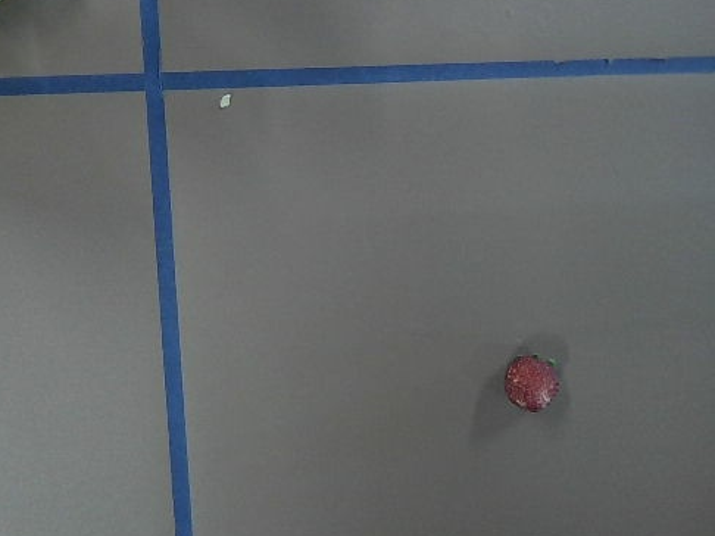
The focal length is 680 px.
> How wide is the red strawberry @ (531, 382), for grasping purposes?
0.029 meters, roughly.
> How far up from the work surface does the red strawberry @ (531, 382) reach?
I'd say 0.032 meters.
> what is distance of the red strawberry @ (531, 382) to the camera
Roughly 0.382 meters.
